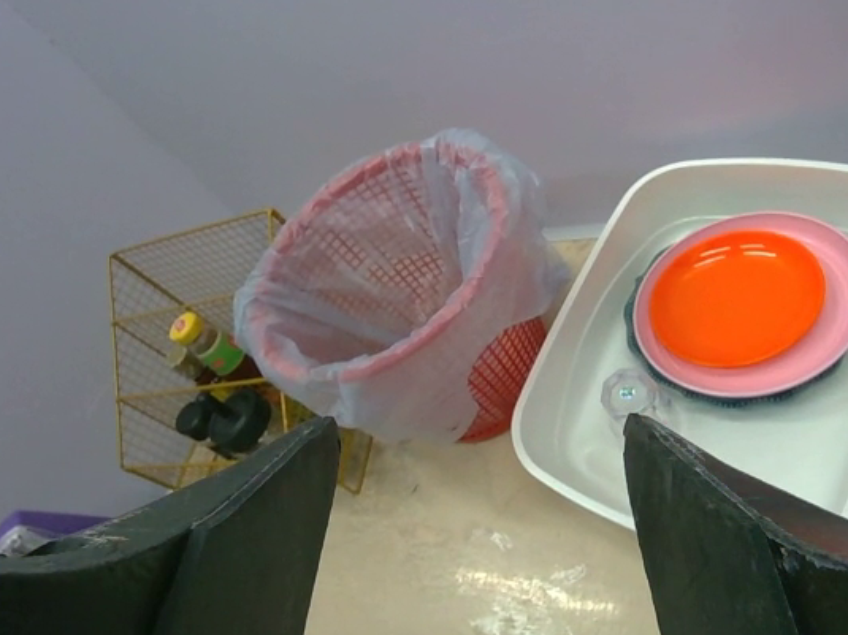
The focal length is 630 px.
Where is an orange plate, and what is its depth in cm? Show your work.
Location: (741, 296)
Opposite edges: (659, 338), (816, 260)
Apparent size = √((816 - 659)² + (338 - 260)²) = 175 px
Actual size ≈ 15.0 cm
Distance from the camera = focal length × actual size / apparent size = 630 × 15.0 / 175 = 54.0 cm
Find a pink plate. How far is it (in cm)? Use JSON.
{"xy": [839, 325], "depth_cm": 50.5}
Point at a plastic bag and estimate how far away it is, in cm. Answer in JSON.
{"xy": [373, 304], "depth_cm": 66.5}
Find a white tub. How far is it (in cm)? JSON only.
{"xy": [813, 444], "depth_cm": 50.6}
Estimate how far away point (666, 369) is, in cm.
55.8
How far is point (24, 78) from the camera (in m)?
0.72
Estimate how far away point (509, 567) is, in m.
0.57
